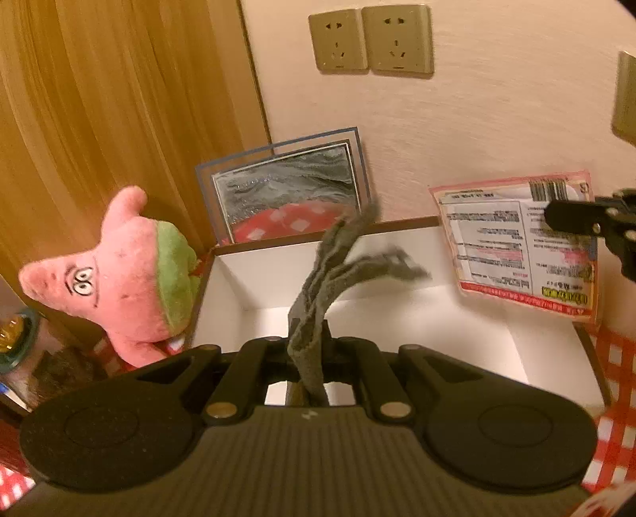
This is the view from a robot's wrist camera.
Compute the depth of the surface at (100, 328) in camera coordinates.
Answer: 37.2 cm
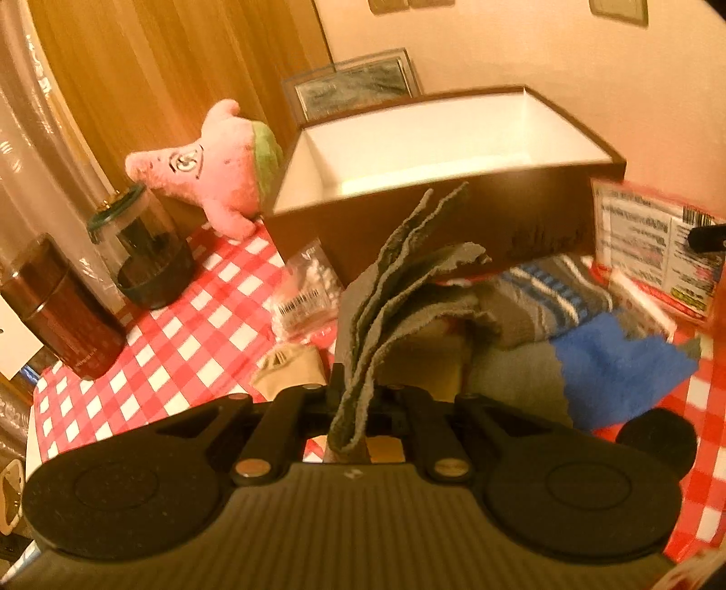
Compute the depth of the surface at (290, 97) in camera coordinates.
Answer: 48.4 cm
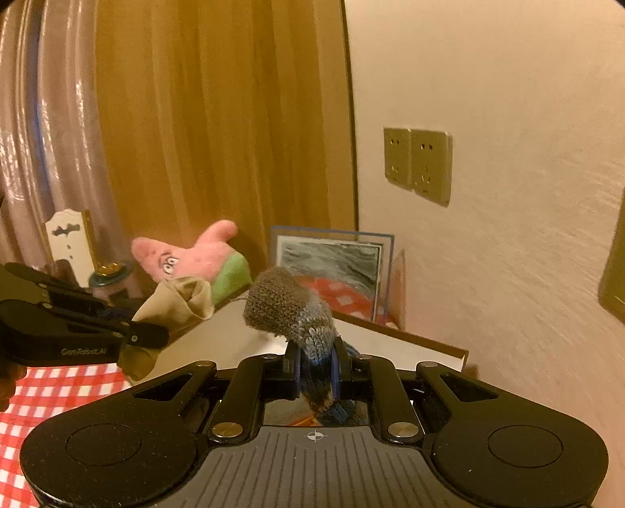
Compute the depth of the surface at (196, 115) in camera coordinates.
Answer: 48.2 cm
